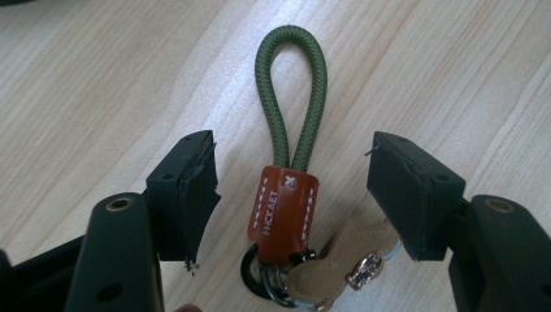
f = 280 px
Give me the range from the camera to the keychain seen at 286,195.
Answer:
The depth of the keychain seen at 286,195 is 118 mm.
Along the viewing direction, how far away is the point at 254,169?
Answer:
The depth of the point at 254,169 is 131 mm.
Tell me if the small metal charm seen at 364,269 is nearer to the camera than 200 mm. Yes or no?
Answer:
yes
